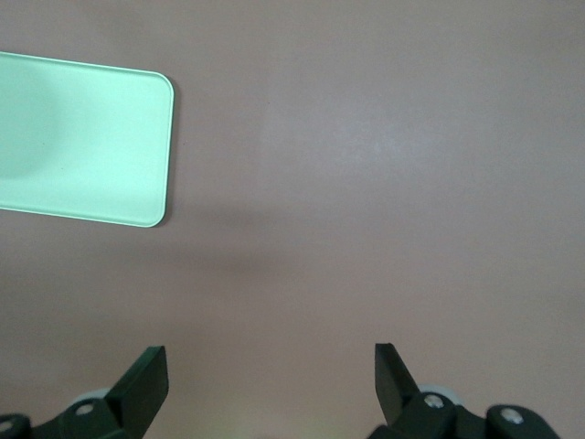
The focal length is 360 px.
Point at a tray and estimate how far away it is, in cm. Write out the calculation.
Pixel: (86, 127)
Endpoints: (71, 217), (91, 64)
Size in the image = sqrt((91 - 71)**2 + (217 - 64)**2) = 154 px
Physical size ~ 27.0 cm
Depth = focal length * physical size / size in the image = 360 * 27.0 / 154 = 63.1 cm
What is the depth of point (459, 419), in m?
0.100
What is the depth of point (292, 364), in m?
0.671
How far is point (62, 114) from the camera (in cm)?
60.8
